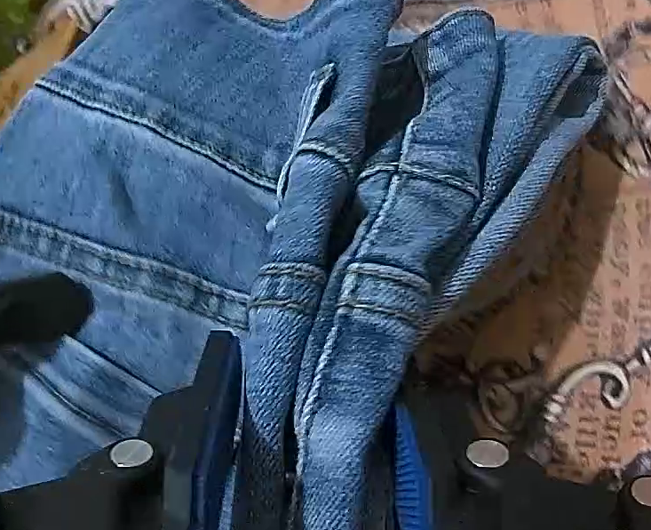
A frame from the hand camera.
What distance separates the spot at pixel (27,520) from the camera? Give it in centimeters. Roughly 6 centimeters
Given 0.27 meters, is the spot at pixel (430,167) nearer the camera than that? Yes
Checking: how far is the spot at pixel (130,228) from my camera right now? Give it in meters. Roughly 0.15 meters
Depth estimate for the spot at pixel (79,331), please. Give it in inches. Roughly 6 inches
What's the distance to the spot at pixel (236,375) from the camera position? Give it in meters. Roughly 0.11 meters
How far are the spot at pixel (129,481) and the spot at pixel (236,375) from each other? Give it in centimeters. Roughly 4 centimeters
